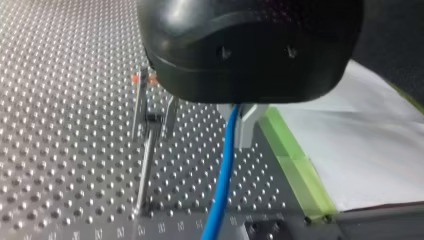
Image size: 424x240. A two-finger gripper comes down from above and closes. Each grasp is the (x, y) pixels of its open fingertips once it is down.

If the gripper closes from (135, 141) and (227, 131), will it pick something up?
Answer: No

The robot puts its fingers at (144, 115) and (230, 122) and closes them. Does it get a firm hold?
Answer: No

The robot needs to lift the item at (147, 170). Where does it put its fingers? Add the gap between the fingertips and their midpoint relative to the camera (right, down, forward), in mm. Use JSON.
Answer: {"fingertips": [[109, 110], [196, 100]], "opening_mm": 69, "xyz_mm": [-45, -19, 231]}

